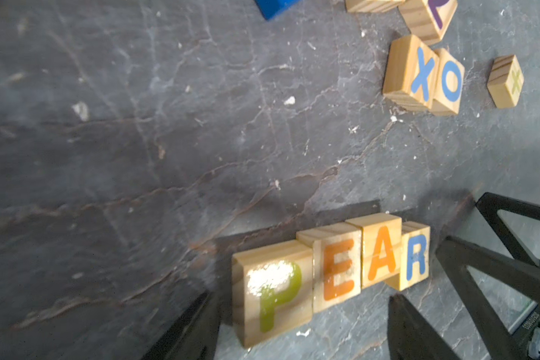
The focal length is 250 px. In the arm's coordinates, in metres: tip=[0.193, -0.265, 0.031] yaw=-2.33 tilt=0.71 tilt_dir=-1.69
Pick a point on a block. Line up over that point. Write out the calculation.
Block: at (381, 250)
Spot straight below the gripper: (290, 301)
Gap right in the image ~ 0.054 m
Gap up in the image ~ 0.007 m
Image right, in the arm's axes = (cos(yaw), sin(yaw)) = (cos(-2.33), sin(-2.33)) = (-0.688, -0.725)
Image up, in the arm's axes = (-sin(yaw), cos(yaw)) = (0.725, -0.688)
Move = gap right * image right + gap up * image up = 0.054 * (-0.688, -0.725) + 0.007 * (0.725, -0.688) = (-0.032, -0.044) m
Goal = tip + move = (0.193, -0.265) + (-0.032, -0.044) = (0.161, -0.309) m
Distance to move = sqrt((-0.032)**2 + (-0.044)**2) = 0.054 m
Lined up to begin with (within 0.02 m)? 0.054 >= 0.02, so no
